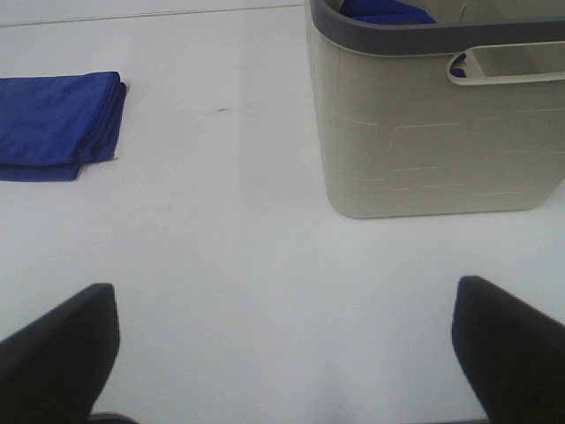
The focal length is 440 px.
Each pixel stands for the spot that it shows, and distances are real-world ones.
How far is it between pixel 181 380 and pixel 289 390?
84mm

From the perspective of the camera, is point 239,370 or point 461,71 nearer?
point 461,71

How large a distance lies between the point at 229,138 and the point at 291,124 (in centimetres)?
7.5

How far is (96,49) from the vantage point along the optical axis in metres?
0.633

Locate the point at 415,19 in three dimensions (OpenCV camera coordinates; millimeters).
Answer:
(169, -225, 567)

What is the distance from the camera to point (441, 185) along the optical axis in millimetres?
391

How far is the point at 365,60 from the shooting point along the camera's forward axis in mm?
279

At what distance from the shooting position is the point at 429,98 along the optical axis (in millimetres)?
303

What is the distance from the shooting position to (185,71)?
0.596 metres

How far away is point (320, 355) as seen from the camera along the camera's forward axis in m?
0.352

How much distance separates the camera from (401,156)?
13.94 inches

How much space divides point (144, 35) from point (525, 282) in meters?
0.583

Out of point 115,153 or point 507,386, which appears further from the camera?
point 115,153

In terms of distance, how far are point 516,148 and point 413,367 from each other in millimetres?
190

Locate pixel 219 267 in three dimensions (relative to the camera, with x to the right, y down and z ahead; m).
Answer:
(-0.058, 0.065, 0.406)

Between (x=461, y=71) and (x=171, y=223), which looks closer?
(x=461, y=71)

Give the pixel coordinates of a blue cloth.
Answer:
[384,11]

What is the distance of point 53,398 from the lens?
89mm
